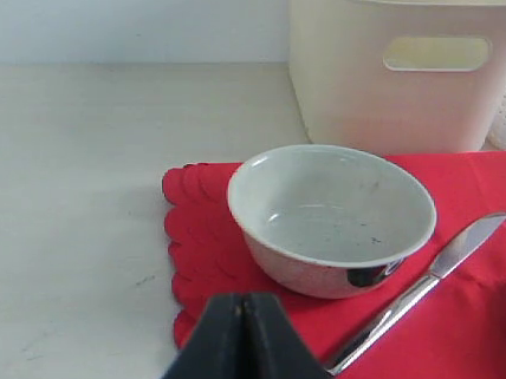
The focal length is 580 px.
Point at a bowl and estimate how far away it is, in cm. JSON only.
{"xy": [331, 216], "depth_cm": 40.4}
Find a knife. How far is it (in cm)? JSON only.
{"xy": [473, 236], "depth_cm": 39.7}
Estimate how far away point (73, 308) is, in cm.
34.4
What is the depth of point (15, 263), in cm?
37.4
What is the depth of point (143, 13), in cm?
61.1
